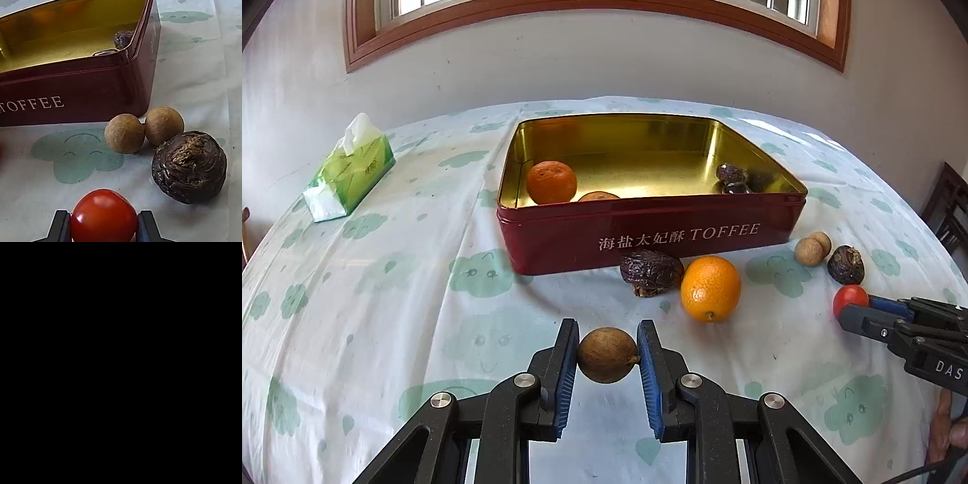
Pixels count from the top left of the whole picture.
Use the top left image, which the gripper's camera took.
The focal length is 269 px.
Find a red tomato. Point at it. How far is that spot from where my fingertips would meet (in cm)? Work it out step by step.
Where the fingertips would meet: pixel (105, 225), depth: about 12.9 cm
Red tomato: pixel (103, 222), depth: about 10.6 cm
Forward = object depth - fingertip depth = 10.6 - 12.9 = -2.3 cm
Right of the fingertips: about -0.1 cm
Down from the fingertips: about -0.8 cm
Total distance = sqrt(forward^2 + right^2 + down^2) = sqrt((-2.3)^2 + (-0.1)^2 + (-0.8)^2) = 2.4 cm
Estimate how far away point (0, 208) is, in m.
0.160
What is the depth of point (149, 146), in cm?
16.1
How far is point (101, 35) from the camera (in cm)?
29.2
